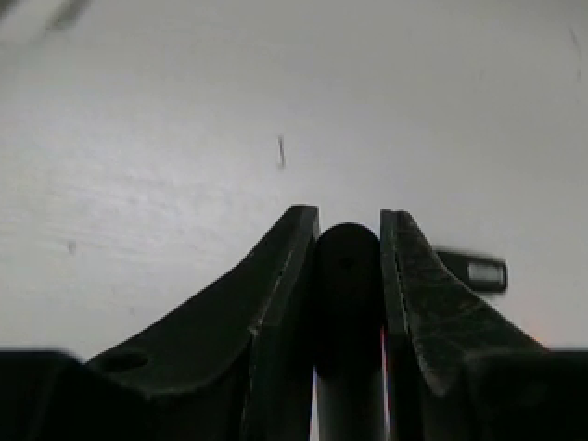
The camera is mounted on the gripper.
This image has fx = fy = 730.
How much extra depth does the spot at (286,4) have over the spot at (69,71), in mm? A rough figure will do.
67
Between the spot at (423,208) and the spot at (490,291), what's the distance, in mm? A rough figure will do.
70
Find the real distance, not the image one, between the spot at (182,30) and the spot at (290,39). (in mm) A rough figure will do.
66
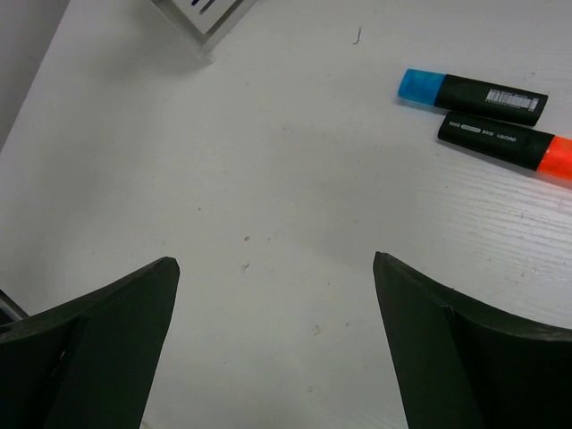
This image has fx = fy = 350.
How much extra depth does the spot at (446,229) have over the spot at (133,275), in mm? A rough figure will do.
149
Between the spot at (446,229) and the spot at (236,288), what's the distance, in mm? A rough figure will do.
191
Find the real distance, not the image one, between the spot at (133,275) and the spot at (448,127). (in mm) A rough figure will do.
249
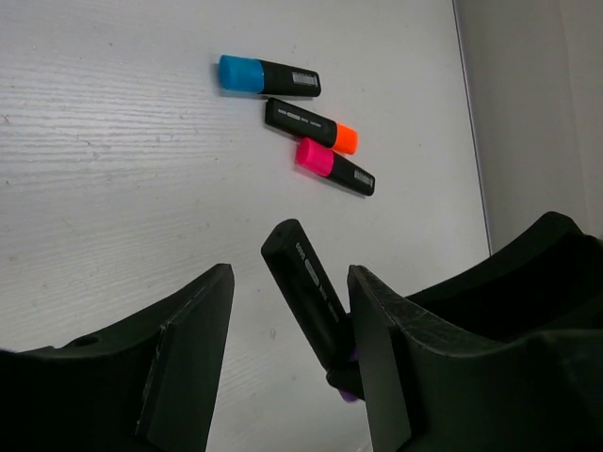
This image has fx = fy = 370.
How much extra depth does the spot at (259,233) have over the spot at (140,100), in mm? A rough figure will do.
58
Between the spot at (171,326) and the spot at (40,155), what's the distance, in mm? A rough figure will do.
178
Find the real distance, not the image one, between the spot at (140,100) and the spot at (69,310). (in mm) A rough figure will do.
139
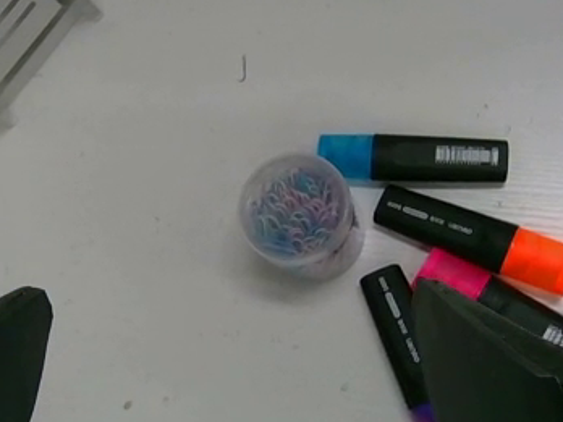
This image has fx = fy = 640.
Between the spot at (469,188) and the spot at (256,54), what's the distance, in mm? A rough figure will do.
165
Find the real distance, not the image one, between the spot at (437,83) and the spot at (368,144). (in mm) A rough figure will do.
61
